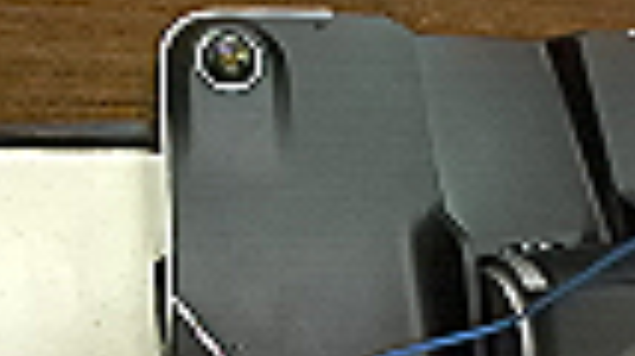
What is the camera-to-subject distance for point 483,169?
1.702ft

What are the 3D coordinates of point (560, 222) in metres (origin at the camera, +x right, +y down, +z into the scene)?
(0.245, 0.044, 0.515)

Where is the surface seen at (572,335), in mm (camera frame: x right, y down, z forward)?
(164, 101, 324)

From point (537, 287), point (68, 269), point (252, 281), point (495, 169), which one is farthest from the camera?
point (68, 269)

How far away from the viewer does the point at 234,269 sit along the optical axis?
0.43m

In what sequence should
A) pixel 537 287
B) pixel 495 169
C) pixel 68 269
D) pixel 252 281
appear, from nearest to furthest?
pixel 537 287 < pixel 252 281 < pixel 495 169 < pixel 68 269

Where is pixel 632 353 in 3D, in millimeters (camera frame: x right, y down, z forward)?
(184, 103, 291)

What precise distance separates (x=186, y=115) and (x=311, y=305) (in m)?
0.18

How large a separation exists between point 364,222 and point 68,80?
0.48 m

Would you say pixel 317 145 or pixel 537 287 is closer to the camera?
pixel 537 287

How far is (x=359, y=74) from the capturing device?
1.614 ft

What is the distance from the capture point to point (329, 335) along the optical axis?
0.42 m

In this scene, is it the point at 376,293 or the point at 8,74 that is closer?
the point at 376,293

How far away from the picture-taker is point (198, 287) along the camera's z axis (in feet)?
1.39

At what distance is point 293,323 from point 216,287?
65 mm

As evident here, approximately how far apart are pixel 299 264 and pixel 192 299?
8.4 centimetres

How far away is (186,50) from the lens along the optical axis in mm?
471

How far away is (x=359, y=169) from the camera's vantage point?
46.5cm

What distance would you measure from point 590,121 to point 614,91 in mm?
45

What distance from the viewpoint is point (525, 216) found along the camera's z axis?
508mm

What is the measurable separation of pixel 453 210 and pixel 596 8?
24.02 inches

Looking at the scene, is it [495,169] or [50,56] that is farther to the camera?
[50,56]

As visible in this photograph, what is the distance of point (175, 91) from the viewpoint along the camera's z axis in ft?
1.51
